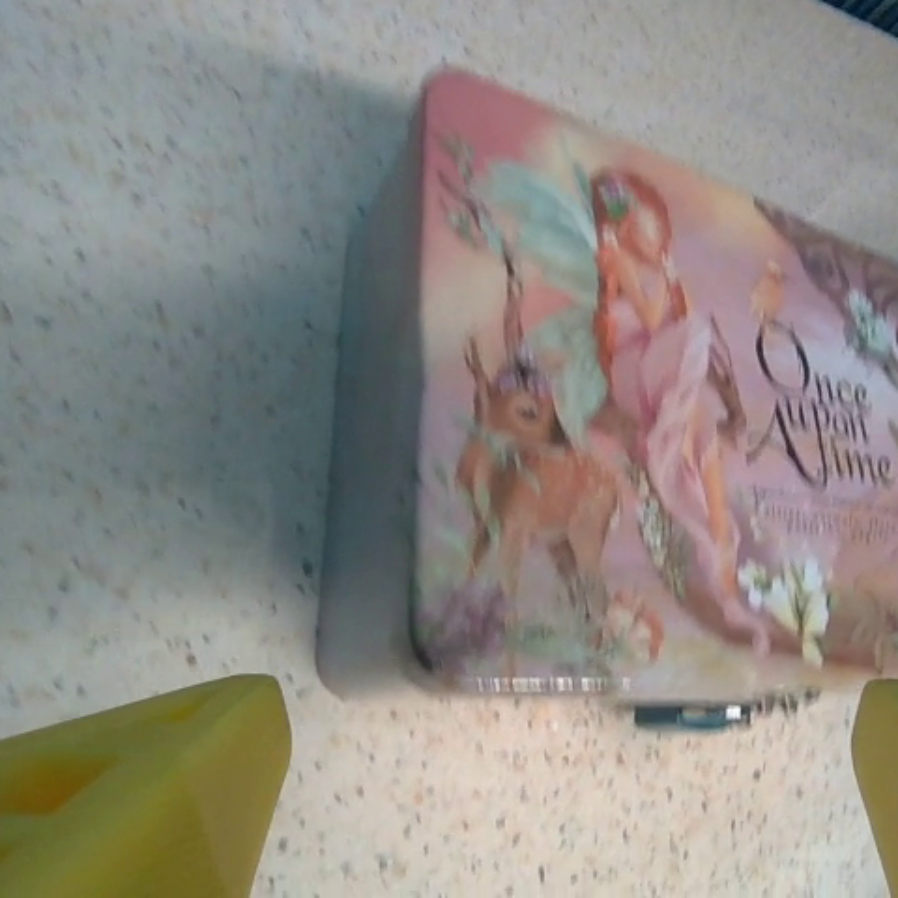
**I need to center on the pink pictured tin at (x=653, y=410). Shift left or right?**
right

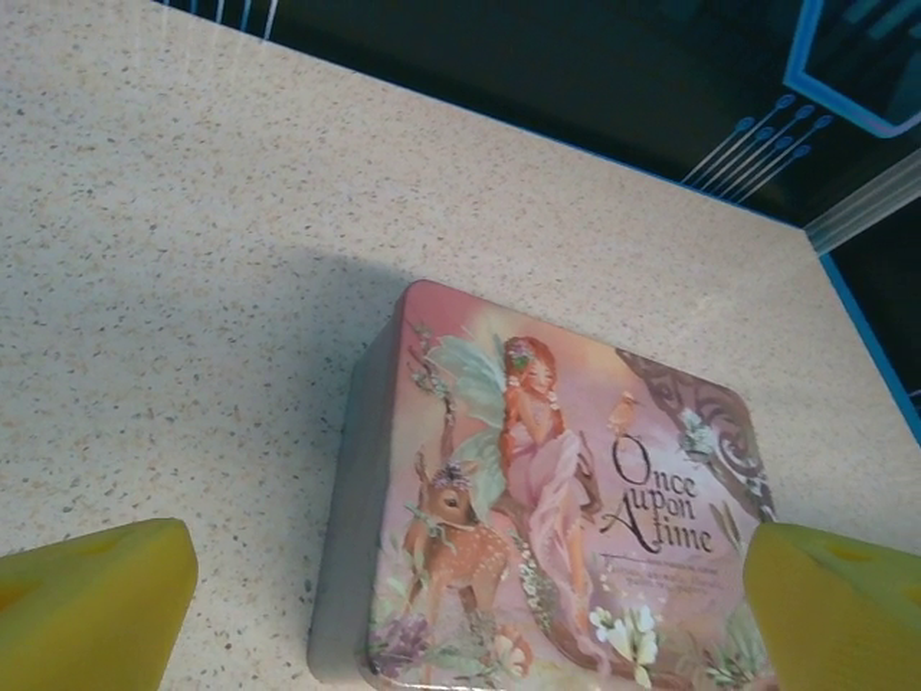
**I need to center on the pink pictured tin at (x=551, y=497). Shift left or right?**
right

